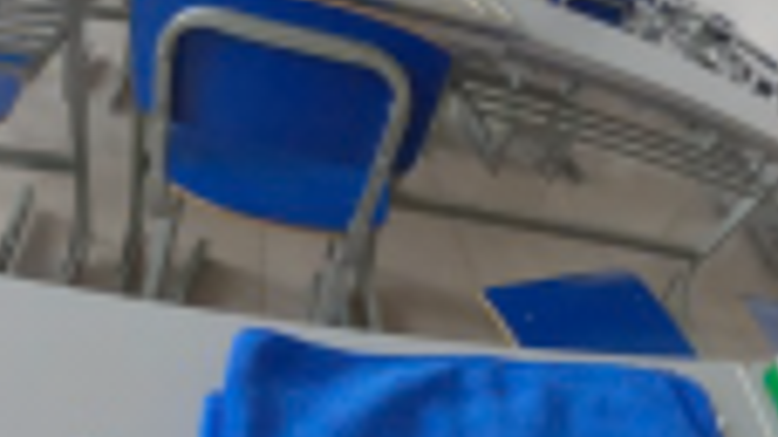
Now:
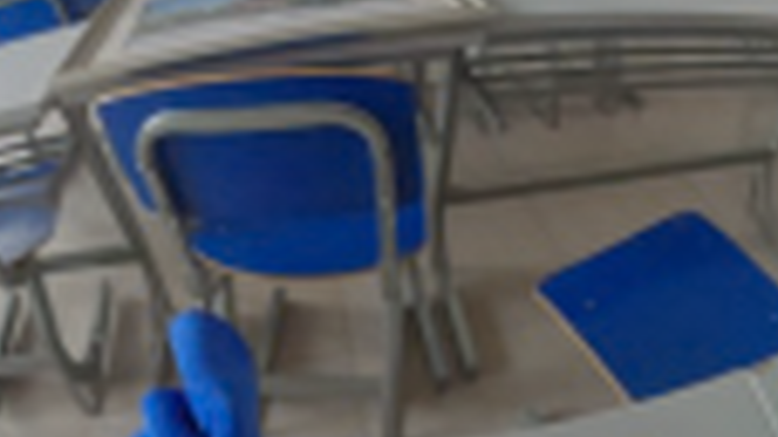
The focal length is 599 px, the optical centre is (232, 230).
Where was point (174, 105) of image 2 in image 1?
[215, 2]
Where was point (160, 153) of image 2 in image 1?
[181, 47]
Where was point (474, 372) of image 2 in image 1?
hidden
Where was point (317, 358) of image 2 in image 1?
hidden
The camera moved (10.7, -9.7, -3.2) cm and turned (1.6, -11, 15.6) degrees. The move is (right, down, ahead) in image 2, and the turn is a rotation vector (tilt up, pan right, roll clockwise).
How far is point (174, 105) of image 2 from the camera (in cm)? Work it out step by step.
Match in image 1: (215, 2)
Lens distortion: too large to triangulate
Depth by eye ≈ 67.6 cm
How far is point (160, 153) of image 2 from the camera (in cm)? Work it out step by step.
Match in image 1: (181, 47)
Lens distortion: small
Corrected for the turn = (181, 47) rotated by (-1.6, 11, -15.6) degrees = (250, 71)
Parallax in x = 250 - 160 = 90 px
Pixels from centre = 250 - 232 = 18 px
Depth = (focal length · move right - pixels from centre · move ahead) / parallax = (599 · 10.7 - 18 · (-3.2)) / 90 = (6409.3 - (-57.6)) / 90 = 6466.9 / 90 = 71.9 cm
